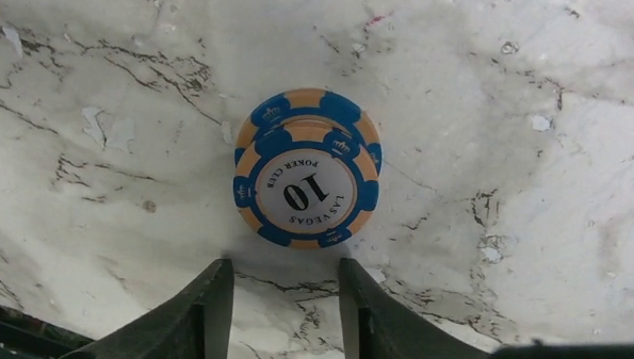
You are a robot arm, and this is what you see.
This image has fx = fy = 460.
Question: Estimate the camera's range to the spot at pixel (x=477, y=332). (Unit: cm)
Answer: Looks like 16.7 cm.

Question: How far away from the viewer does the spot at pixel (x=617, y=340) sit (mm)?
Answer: I'd estimate 169 mm.

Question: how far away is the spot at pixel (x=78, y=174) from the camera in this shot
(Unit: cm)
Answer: It's 13.1 cm away.

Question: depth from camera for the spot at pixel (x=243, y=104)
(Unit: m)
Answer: 0.120 m from the camera.

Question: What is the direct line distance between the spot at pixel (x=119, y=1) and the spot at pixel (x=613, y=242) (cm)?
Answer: About 15.5 cm, straight-line.

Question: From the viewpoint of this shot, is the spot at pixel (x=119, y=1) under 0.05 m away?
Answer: Nope.

